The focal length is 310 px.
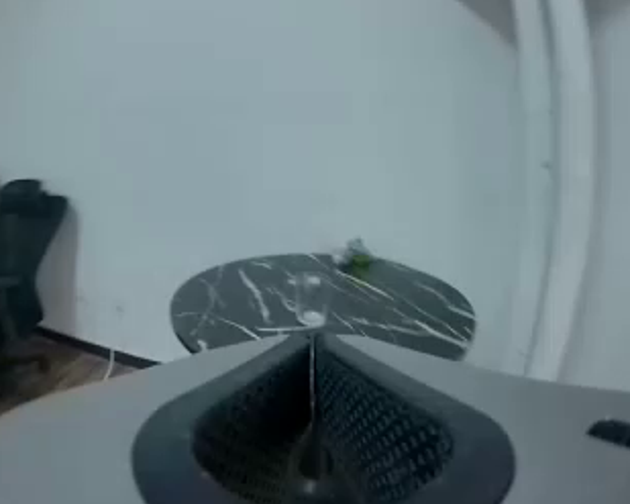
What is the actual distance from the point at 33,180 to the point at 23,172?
0.834 feet

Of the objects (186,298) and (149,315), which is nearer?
(186,298)

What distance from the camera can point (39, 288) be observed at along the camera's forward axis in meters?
1.547

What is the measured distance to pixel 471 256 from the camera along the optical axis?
1.322 metres

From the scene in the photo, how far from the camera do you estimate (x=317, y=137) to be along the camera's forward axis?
48.39 inches

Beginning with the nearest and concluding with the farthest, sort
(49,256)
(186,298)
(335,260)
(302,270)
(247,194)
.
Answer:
1. (186,298)
2. (302,270)
3. (335,260)
4. (247,194)
5. (49,256)

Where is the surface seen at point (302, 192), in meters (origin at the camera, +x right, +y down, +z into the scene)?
(-0.052, -0.250, 1.293)

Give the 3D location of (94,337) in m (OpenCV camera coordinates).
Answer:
(-1.261, 0.547, 1.594)

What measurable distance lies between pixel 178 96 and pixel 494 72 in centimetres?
144.9

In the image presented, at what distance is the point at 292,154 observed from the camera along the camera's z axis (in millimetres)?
1253

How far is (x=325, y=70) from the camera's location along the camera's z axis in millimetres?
1152

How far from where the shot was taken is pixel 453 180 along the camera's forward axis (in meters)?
1.240

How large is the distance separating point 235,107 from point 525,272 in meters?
1.303

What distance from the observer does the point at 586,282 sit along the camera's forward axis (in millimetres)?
747

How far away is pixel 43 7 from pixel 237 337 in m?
2.202

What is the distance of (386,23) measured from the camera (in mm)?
1079

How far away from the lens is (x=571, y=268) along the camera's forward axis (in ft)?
2.466

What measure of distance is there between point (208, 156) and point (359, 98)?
710mm

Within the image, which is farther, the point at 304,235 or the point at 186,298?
the point at 304,235

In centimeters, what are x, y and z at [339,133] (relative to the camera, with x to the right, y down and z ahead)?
(10.4, -49.1, 121.9)

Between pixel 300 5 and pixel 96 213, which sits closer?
pixel 300 5

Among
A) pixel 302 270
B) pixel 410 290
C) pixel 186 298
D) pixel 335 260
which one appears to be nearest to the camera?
pixel 186 298

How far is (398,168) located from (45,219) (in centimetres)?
173.2
